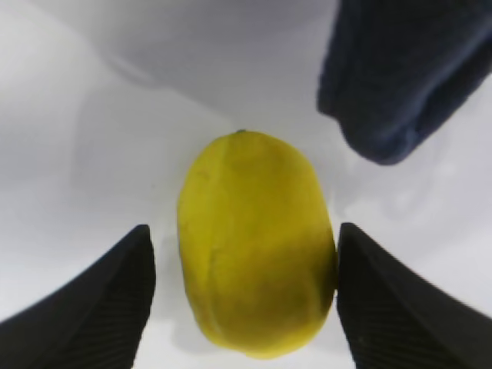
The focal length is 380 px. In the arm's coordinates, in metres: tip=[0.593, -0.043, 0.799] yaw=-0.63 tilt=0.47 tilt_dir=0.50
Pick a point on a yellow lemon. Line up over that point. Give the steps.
Yellow lemon: pixel (254, 246)
Spot straight below the gripper: (244, 249)
Error right in the image ~ -0.002 m
Error up in the image ~ 0.005 m
Image right, in the arm's axes = (cos(yaw), sin(yaw)) = (cos(-0.63), sin(-0.63)) = (0.808, -0.589)
Image up, in the arm's axes = (-sin(yaw), cos(yaw)) = (0.589, 0.808)
Move = error right * image right + error up * image up = -0.002 * (0.808, -0.589) + 0.005 * (0.589, 0.808) = (0.001, 0.005) m
Target = tip + move = (0.593, -0.043) + (0.001, 0.005) = (0.594, -0.038) m
Distance to move = sqrt(0.001**2 + 0.005**2) = 0.005 m
Lined up before the move (within 0.02 m)? 0.005 < 0.02, so yes
